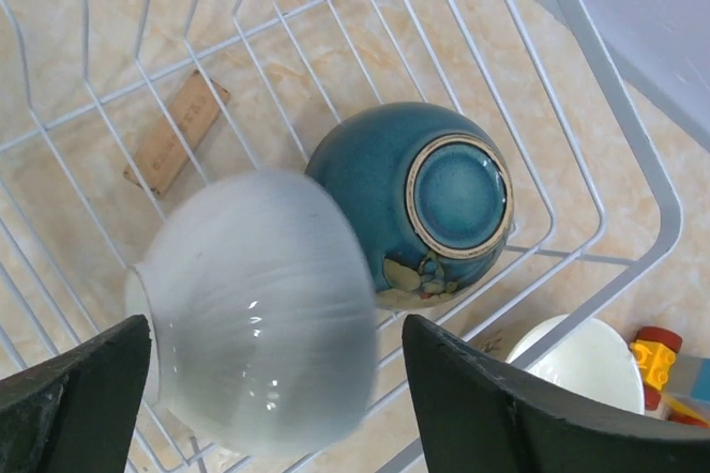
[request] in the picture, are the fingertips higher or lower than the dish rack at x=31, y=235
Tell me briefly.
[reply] In the picture, the fingertips appear lower than the dish rack at x=31, y=235.
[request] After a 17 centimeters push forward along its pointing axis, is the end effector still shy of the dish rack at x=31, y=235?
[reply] no
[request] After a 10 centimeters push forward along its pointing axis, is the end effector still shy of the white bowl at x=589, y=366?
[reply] no
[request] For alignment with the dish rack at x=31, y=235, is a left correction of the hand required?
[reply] yes
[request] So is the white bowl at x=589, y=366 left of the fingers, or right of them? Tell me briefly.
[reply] To grasp the white bowl at x=589, y=366, the jaws have to slide right.
